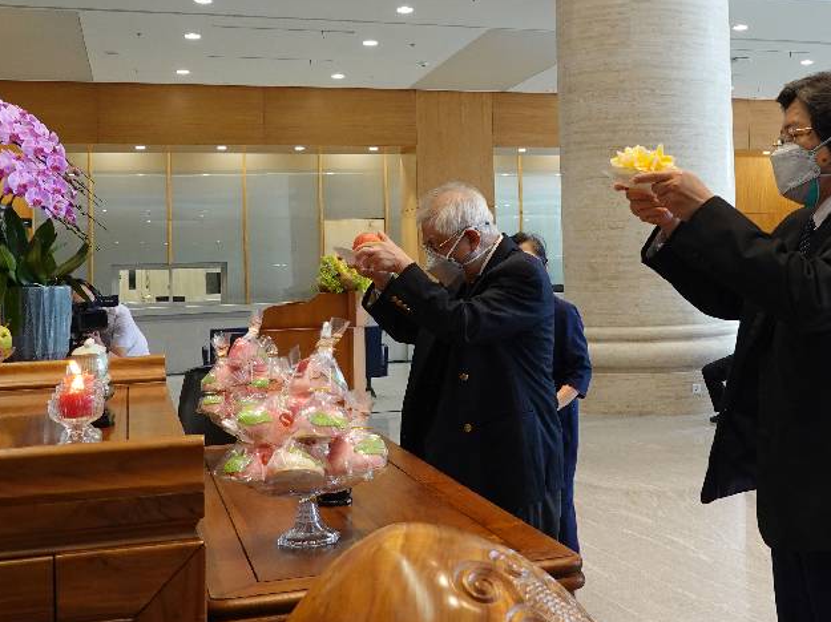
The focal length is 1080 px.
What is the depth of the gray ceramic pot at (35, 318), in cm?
304.9
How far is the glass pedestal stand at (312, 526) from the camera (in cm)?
197.5
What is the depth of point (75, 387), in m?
1.718
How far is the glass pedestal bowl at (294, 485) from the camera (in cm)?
192.7
